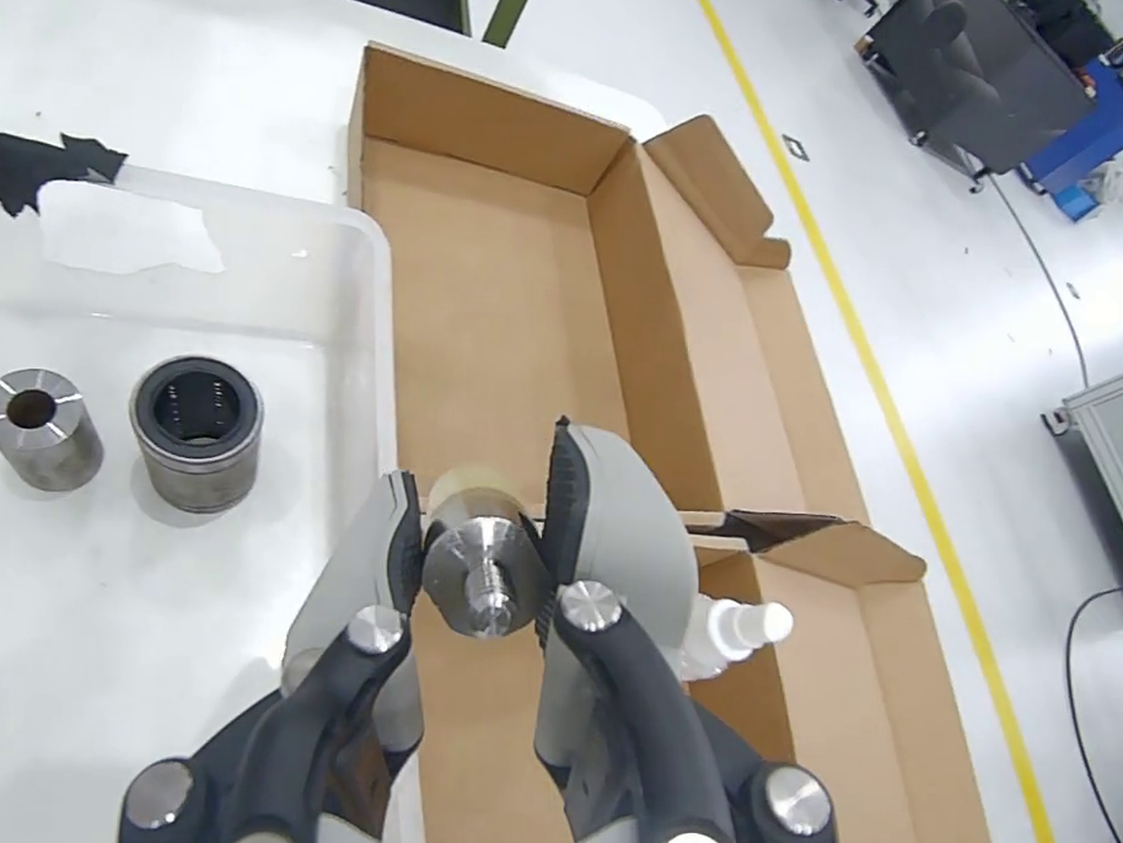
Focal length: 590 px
If the small white bottle located at x=739, y=627 were knocked straight sideways toward the closer of the photo's left and right edges, which edge would it head for, left or right?
right
Would the claim 'the plain steel bushing sits to the left of the small white bottle located at x=739, y=627 from the camera's view' be accurate?
yes
If you were aiming the camera, would you swing it left or right to put the plain steel bushing dead centre?
left
